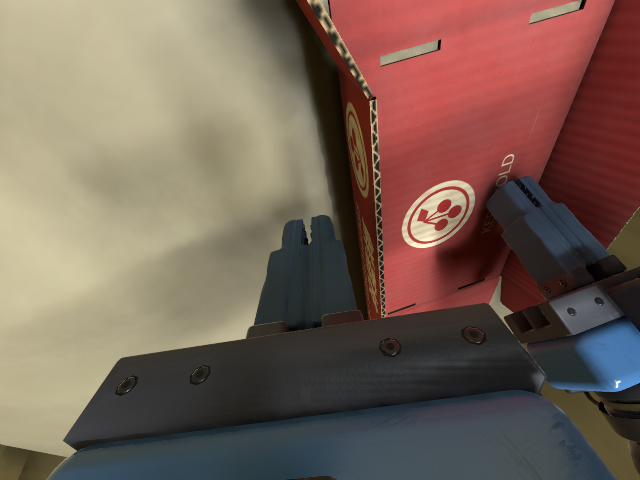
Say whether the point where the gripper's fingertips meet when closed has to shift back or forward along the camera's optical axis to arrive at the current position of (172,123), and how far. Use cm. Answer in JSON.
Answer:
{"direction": "back", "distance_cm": 2.0}

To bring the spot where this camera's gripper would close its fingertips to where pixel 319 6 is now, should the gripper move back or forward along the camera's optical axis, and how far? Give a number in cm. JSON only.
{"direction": "back", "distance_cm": 7.9}

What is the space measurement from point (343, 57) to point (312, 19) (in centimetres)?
2.6

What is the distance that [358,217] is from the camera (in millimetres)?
184

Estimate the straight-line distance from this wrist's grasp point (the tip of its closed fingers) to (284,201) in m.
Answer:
0.040

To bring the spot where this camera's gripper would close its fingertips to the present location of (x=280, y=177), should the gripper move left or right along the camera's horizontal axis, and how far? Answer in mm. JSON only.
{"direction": "left", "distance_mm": 20}

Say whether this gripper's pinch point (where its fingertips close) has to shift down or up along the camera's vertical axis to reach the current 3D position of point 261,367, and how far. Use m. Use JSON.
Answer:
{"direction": "down", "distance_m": 0.029}

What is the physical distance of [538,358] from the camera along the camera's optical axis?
17.4cm

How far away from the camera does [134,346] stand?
229 millimetres

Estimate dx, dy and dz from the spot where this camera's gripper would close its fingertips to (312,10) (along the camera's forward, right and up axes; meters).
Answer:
(-0.078, 0.003, 0.064)

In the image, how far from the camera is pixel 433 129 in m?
0.171

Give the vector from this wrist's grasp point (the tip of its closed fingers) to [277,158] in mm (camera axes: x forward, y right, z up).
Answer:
(6, -20, 48)

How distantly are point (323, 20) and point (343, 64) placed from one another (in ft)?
0.051

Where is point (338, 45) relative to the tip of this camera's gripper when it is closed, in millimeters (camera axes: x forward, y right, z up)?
(-73, 10, 58)

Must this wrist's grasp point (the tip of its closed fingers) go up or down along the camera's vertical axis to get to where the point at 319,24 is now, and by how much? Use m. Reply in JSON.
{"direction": "up", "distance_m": 0.065}

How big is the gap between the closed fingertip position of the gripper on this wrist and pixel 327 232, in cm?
2.7

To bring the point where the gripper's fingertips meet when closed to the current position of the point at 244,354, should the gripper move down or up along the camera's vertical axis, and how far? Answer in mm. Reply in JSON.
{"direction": "down", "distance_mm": 28}

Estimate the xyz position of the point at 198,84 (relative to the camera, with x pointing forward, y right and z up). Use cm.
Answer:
(12.7, -5.7, 7.3)

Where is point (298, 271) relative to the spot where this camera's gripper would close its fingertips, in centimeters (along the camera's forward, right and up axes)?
(-4.8, -0.4, -1.3)

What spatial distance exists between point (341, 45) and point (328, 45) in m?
0.024
